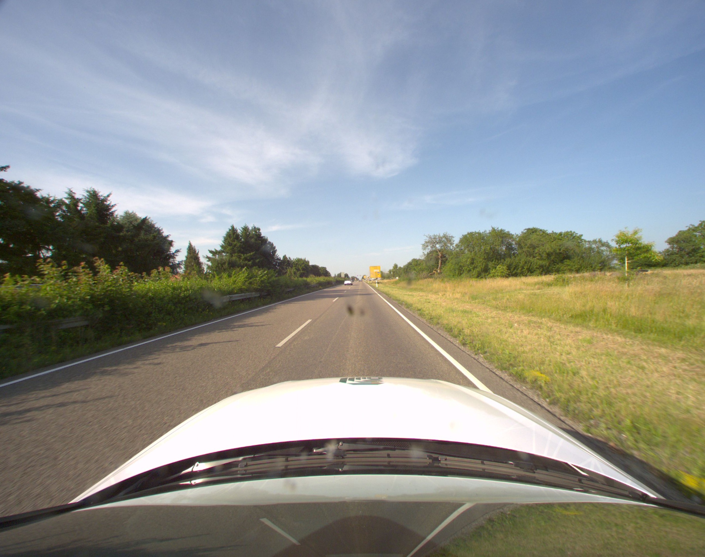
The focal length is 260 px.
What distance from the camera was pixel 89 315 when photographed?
6462 millimetres

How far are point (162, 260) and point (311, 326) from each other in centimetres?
3734

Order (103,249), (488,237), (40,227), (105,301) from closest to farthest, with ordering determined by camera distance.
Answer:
(105,301) < (40,227) < (103,249) < (488,237)

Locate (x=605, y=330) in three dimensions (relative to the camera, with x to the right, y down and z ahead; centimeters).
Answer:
(641, 136, 682)

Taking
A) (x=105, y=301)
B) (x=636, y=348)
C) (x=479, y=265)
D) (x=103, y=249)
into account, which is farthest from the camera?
(x=479, y=265)

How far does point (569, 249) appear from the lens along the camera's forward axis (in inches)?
1777

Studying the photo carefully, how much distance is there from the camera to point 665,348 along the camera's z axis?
533 centimetres

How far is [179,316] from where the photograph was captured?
30.6 ft

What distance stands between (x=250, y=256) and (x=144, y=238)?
24.6 meters

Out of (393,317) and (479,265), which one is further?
(479,265)

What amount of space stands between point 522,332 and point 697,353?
9.68 ft

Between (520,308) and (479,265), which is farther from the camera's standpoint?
(479,265)

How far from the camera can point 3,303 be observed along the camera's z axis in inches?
201

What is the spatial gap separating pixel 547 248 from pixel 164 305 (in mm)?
49134

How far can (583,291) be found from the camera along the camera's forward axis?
10.5m

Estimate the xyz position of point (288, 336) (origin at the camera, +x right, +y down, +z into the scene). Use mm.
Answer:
(-1836, 1555, 7017)

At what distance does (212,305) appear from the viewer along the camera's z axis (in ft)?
40.4

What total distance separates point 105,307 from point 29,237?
25.6m

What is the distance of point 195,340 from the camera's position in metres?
6.88

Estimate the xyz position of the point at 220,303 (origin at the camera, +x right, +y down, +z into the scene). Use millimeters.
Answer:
(-6632, 1278, 12745)

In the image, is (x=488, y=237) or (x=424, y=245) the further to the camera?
(x=424, y=245)

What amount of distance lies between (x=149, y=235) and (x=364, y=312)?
36586mm

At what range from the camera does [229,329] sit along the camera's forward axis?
321 inches
